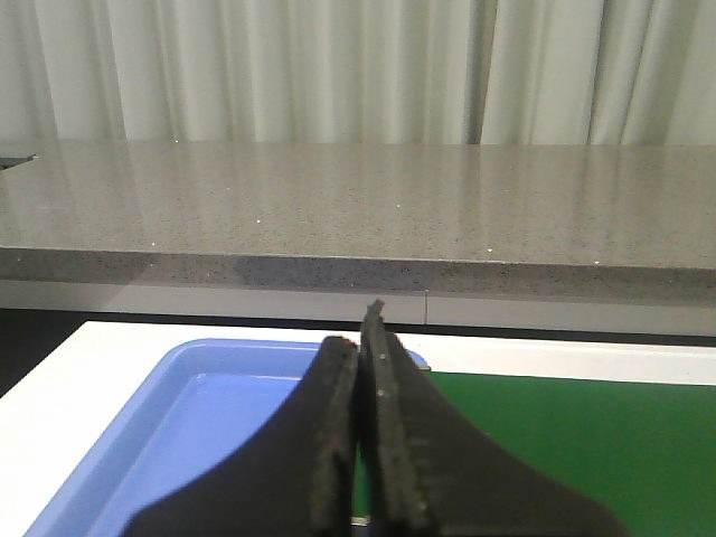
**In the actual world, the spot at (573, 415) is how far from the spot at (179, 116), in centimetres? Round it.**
~101 cm

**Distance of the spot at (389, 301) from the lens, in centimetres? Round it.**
The spot at (389, 301) sits about 63 cm away.

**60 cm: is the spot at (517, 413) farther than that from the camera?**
Nope

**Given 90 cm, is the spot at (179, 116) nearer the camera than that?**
Nope

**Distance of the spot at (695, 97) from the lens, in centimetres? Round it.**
Estimated at 109 cm.

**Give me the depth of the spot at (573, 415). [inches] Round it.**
16 in from the camera.

